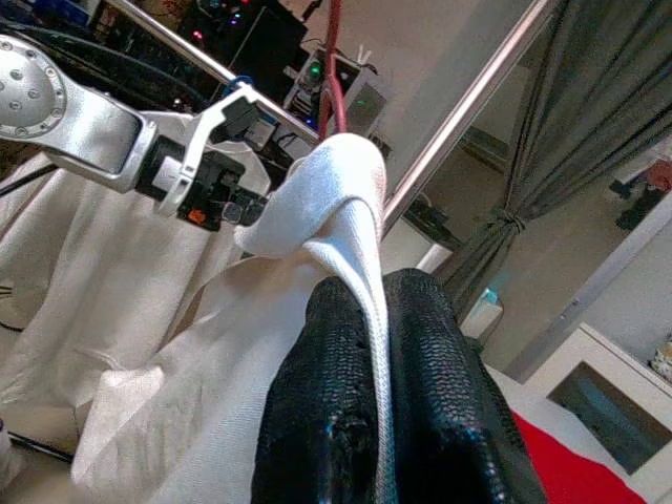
<question>closest to cam between point column 381, row 180 and point column 92, row 361?
A. point column 92, row 361
B. point column 381, row 180</question>
<answer>B</answer>
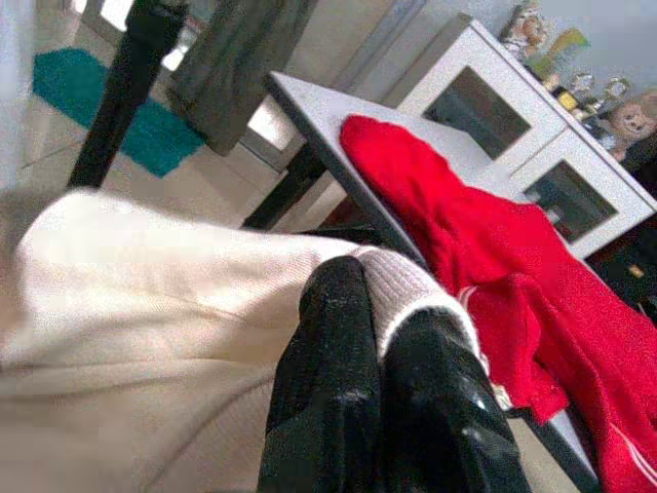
<question>closest to cam between point column 492, row 339 and point column 515, row 210?
A. point column 492, row 339
B. point column 515, row 210</question>
<answer>A</answer>
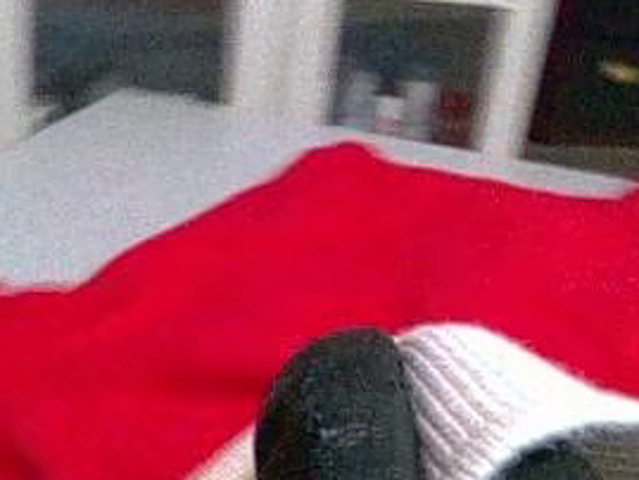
<question>closest to cam between point column 72, row 374 and point column 381, row 243?
A. point column 381, row 243
B. point column 72, row 374</question>
<answer>B</answer>
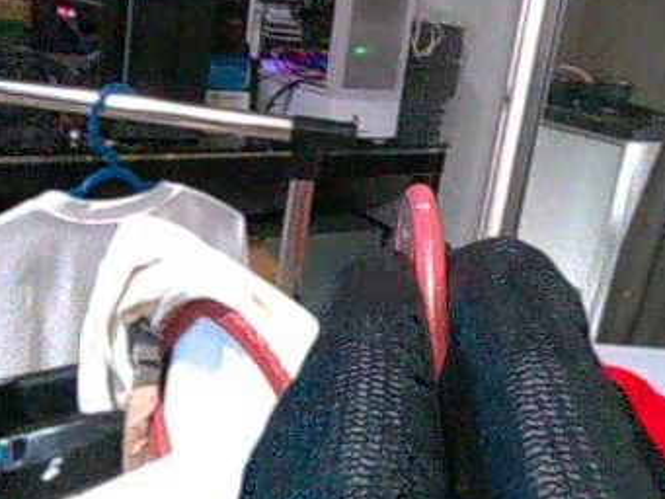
<question>closest to cam between point column 359, row 398 and point column 69, row 414?
A. point column 69, row 414
B. point column 359, row 398</question>
<answer>B</answer>
